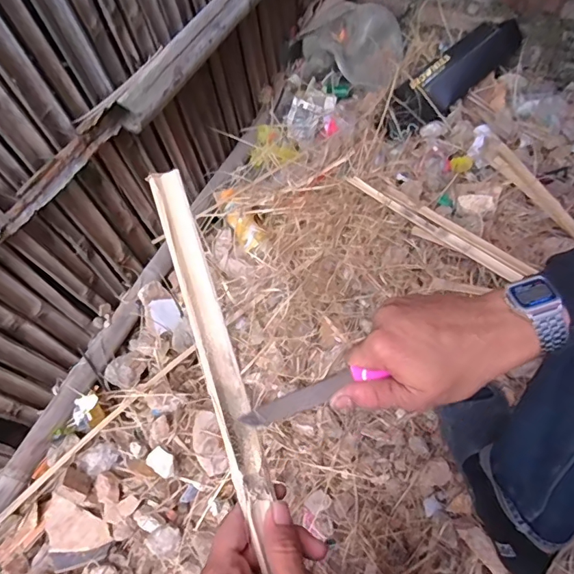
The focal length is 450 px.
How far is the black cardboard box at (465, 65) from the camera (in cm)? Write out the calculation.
Opposite edges: (394, 115), (516, 20)
Actual size ≈ 36.5 cm
Size in the image = √((516 - 394)² + (115 - 20)²) = 155 px
Depth = focal length · actual size / size in the image = 450 · 36.5 / 155 = 106.0 cm
